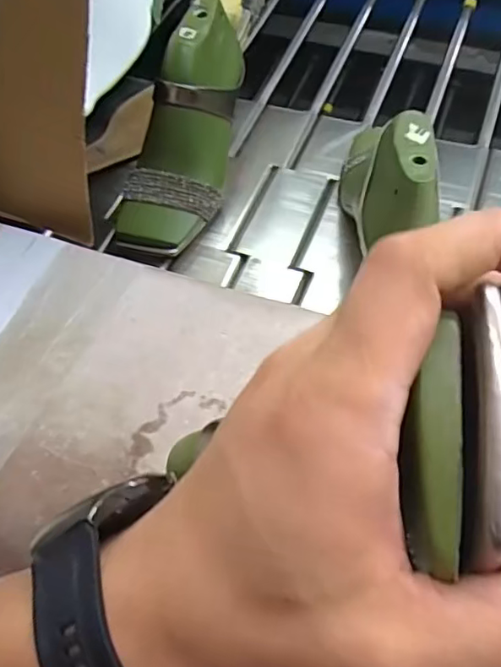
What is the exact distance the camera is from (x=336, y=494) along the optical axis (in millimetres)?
125

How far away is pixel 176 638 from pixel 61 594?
0.129 ft

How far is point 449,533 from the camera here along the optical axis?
0.129 metres

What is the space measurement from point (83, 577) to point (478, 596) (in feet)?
0.346

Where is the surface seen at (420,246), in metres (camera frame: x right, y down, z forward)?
(0.039, -0.020, 0.131)

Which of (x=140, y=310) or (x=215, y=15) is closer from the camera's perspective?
(x=140, y=310)

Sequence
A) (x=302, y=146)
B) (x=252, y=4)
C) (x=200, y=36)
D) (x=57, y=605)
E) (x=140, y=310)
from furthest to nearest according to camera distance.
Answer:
(x=252, y=4) → (x=302, y=146) → (x=200, y=36) → (x=140, y=310) → (x=57, y=605)

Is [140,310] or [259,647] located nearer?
[259,647]

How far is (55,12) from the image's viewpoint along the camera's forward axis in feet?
1.224

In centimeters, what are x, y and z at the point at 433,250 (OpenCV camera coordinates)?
(4.2, -1.9, 13.1)

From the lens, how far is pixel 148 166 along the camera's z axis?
1.757ft

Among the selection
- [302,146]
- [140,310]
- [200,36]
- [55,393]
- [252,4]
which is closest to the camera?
[55,393]

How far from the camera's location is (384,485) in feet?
0.420

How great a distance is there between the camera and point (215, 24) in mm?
524

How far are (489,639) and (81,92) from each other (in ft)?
1.331

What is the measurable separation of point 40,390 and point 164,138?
26.4cm

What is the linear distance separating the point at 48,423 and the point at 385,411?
1.031ft

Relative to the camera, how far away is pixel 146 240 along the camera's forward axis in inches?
20.49

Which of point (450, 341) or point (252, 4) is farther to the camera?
point (252, 4)

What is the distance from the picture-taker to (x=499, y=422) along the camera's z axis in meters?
0.126

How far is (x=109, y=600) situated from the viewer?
0.506ft

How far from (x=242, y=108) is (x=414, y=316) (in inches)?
23.56

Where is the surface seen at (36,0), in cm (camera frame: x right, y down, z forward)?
(-13.7, -21.4, 37.1)
